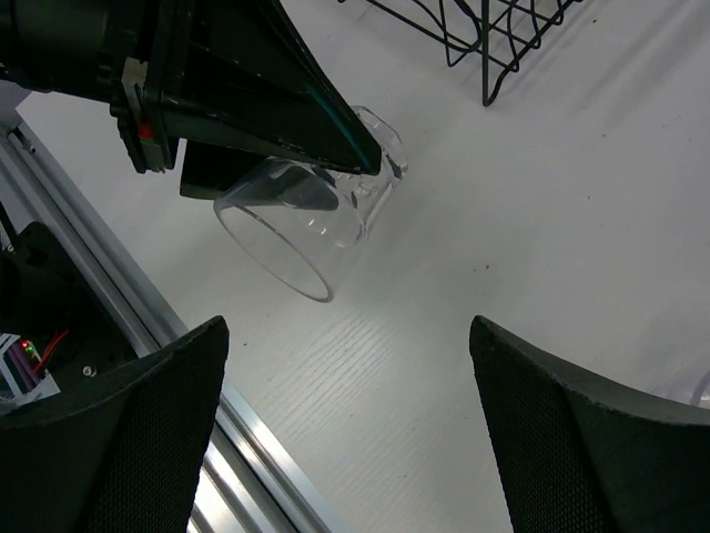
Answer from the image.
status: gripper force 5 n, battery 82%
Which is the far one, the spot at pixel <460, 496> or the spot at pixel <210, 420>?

The spot at pixel <460, 496>.

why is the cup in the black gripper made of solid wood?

it isn't wood, the cup is clear and see-through.

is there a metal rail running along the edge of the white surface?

yes, there is

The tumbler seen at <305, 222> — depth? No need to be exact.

~17 cm.

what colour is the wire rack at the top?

the wire rack is black.

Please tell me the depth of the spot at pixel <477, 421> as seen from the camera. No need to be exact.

~30 cm.

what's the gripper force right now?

5 n

